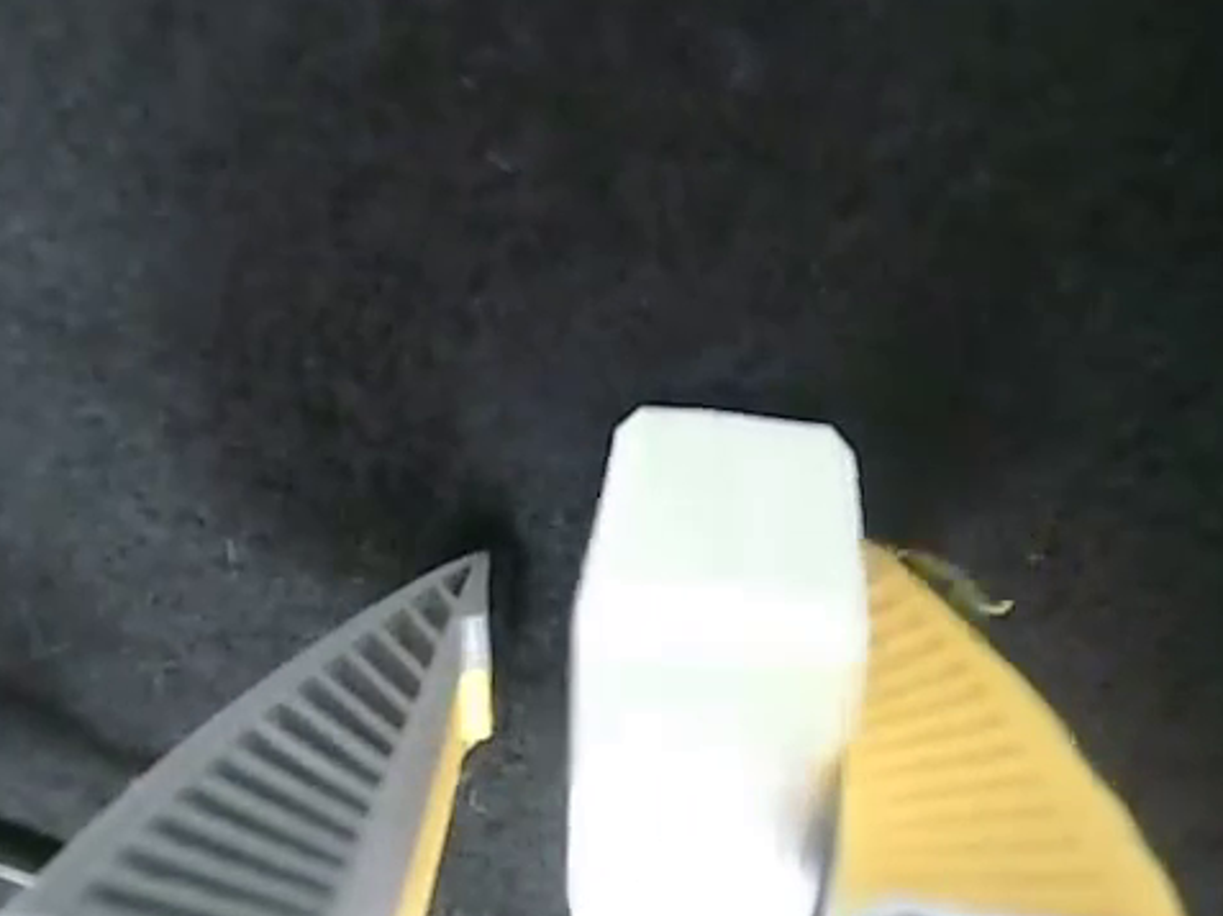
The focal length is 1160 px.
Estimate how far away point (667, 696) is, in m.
0.103
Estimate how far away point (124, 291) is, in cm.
11.6
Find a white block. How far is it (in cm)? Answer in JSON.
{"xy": [719, 609], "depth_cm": 10.1}
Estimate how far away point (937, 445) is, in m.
0.126
